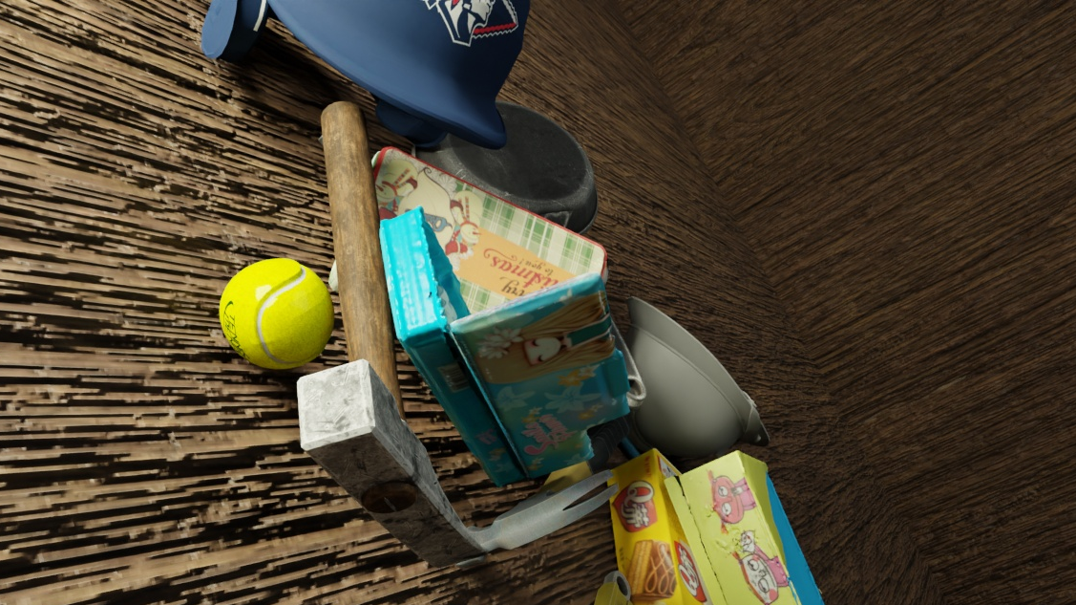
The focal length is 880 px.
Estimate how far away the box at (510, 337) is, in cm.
58.4
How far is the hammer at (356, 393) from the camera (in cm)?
56.5
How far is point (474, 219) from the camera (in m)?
0.65
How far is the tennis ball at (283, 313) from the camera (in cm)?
52.2
